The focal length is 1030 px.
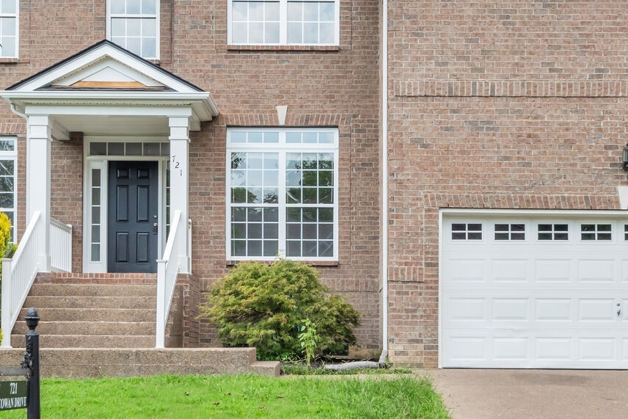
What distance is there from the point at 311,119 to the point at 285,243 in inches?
74.2

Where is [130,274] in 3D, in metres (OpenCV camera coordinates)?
(-2.56, 0.90, 14.56)

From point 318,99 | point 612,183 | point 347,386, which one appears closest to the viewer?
point 347,386

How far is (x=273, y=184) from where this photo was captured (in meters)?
15.5

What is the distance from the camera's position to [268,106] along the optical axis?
1548 cm

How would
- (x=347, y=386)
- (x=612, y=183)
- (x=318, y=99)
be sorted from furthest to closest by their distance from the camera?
(x=318, y=99)
(x=612, y=183)
(x=347, y=386)

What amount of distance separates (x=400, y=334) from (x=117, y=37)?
6.91 meters

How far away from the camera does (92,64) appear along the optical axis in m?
14.5

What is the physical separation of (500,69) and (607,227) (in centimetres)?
244

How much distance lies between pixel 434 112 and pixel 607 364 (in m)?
3.85

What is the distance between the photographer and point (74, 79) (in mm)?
14442

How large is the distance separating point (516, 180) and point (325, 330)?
3.09 meters

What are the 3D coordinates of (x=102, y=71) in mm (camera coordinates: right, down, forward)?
(-2984, -1953, 14546)

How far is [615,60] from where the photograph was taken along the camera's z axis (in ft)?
42.8

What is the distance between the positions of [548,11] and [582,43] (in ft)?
1.99

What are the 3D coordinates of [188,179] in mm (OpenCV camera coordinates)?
(-1848, -454, 15303)

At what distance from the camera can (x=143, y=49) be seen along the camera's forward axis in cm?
1638

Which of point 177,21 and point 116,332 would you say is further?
point 177,21

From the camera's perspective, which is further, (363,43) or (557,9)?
(363,43)

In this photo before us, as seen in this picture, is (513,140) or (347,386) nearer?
(347,386)

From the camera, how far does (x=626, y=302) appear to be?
43.0 ft

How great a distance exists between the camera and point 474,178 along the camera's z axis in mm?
13042

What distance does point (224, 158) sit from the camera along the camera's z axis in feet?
50.7
